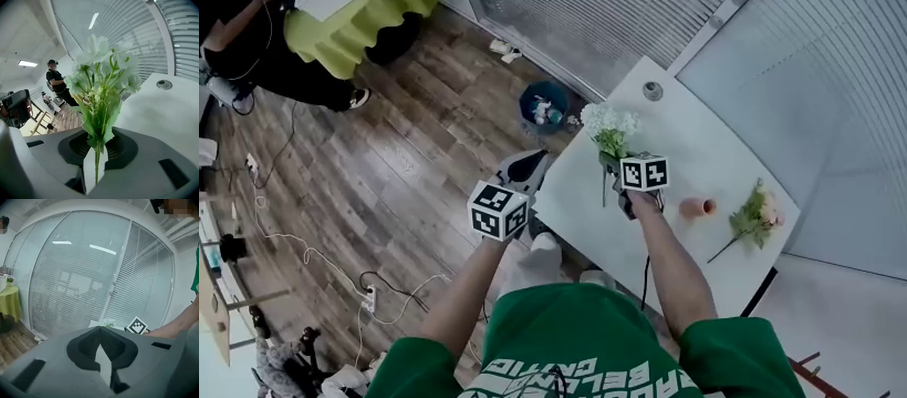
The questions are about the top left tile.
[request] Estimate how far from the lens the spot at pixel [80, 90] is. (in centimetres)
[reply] 10.4 centimetres
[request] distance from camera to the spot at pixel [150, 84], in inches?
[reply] 8.0 inches
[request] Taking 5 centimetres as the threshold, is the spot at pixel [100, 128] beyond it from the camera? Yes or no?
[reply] yes
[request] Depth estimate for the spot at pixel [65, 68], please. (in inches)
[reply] 130.7 inches
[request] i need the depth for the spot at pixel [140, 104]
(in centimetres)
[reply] 17.7 centimetres
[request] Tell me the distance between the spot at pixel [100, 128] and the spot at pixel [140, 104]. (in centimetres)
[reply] 16.4 centimetres
